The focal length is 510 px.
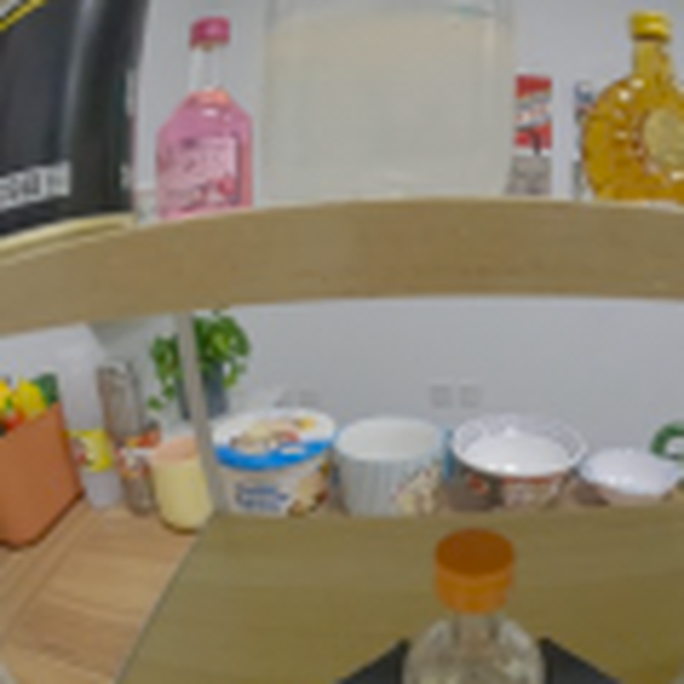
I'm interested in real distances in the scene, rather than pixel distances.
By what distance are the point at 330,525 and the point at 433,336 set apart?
1.671 metres

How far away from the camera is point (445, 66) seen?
0.224 feet

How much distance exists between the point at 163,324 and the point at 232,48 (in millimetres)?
1170

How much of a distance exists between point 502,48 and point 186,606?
0.253m

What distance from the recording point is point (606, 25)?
1.497 meters

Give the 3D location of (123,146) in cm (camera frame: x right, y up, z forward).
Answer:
(-5.1, 4.4, 9.9)

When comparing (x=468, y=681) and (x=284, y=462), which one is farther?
(x=284, y=462)

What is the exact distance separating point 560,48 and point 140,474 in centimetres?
193.4

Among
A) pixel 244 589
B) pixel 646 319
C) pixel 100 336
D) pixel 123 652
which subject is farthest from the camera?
pixel 646 319

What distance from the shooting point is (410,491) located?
0.493m

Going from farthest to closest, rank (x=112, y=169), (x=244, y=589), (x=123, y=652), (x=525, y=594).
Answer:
(x=123, y=652) → (x=244, y=589) → (x=525, y=594) → (x=112, y=169)

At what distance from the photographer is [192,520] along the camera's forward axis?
1.799ft

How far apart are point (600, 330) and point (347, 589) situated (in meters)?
1.861

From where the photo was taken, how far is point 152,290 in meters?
0.060

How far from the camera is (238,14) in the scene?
1738 mm

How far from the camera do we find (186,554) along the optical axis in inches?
10.25

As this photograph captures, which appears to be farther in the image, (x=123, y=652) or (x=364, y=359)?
(x=364, y=359)

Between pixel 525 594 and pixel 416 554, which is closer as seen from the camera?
pixel 525 594

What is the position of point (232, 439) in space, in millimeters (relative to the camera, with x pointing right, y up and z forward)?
(-123, -103, 538)

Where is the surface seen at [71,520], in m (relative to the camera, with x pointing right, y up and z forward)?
(-0.389, -0.222, 0.589)

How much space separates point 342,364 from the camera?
1.991 m

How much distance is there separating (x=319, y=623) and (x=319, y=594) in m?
0.020

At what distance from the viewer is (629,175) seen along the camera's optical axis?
0.525 ft
